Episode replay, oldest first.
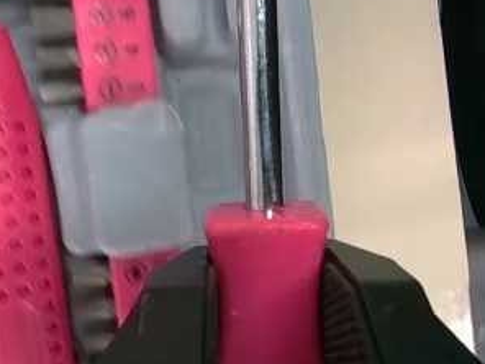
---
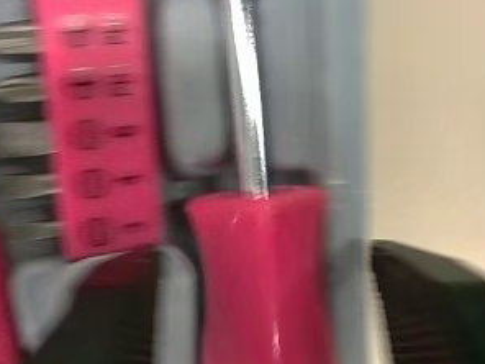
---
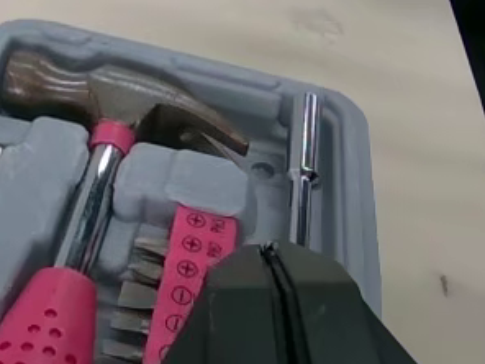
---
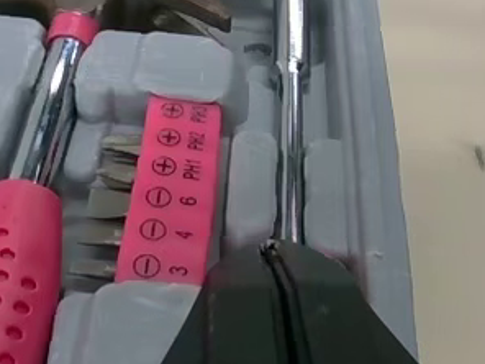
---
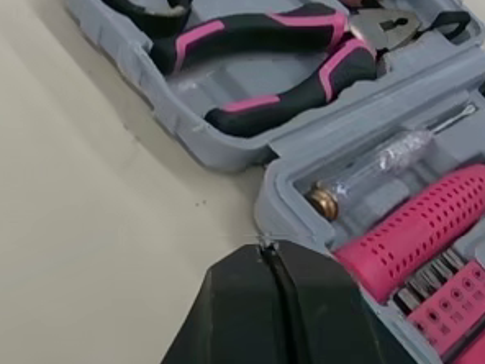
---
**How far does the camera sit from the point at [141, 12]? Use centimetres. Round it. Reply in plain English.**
Relative to the camera, the point at [141, 12] sits at a depth of 25 centimetres.

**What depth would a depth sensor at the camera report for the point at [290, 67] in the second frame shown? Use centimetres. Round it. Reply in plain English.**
The camera sees the point at [290, 67] in the second frame shown at a depth of 10 centimetres.

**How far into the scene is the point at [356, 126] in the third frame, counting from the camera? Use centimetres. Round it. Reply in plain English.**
The scene depth at the point at [356, 126] in the third frame is 20 centimetres.

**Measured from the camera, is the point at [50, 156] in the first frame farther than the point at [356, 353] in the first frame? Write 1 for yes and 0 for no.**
1

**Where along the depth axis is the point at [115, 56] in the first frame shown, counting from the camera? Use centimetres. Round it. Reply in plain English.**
The depth of the point at [115, 56] in the first frame shown is 13 centimetres.

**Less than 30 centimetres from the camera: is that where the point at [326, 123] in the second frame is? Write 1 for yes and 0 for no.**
1

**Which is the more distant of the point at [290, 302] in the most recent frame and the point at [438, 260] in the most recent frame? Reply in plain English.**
From the camera's viewpoint, the farther of the point at [290, 302] in the most recent frame and the point at [438, 260] in the most recent frame is the point at [438, 260] in the most recent frame.

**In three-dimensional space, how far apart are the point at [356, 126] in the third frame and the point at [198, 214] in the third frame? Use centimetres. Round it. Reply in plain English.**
A straight line from the point at [356, 126] in the third frame to the point at [198, 214] in the third frame would be 7 centimetres long.

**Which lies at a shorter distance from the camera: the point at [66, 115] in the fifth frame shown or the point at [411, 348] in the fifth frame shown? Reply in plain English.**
Comparing how far the point at [66, 115] in the fifth frame shown and the point at [411, 348] in the fifth frame shown are from the camera, the nearer is the point at [411, 348] in the fifth frame shown.

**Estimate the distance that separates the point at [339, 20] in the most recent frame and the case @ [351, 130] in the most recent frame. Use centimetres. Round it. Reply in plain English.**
A string stretched from the point at [339, 20] in the most recent frame to the case @ [351, 130] in the most recent frame would measure 6 centimetres.

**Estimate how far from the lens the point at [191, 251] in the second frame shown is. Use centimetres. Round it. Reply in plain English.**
The point at [191, 251] in the second frame shown is at a depth of 10 centimetres.

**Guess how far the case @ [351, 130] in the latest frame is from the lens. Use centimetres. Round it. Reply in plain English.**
The distance from the camera to the case @ [351, 130] in the latest frame is 25 centimetres.

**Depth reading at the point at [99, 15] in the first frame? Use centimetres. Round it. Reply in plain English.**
The z-distance from the camera to the point at [99, 15] in the first frame is 13 centimetres.

